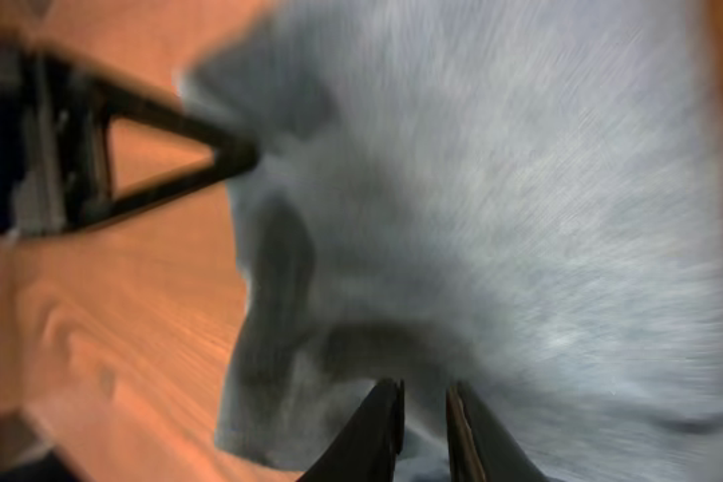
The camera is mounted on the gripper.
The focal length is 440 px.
(1) Looking down the gripper's axis, how far ahead of the tips is the pale grey cloth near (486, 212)? Answer in meters. Tell me briefly.
Solution: 0.123 m ahead.
(2) Determine the left-right offset of the pale grey cloth from the fingertips. Answer in meters. Answer in a sentence.
Solution: My estimate is 0.029 m to the right.
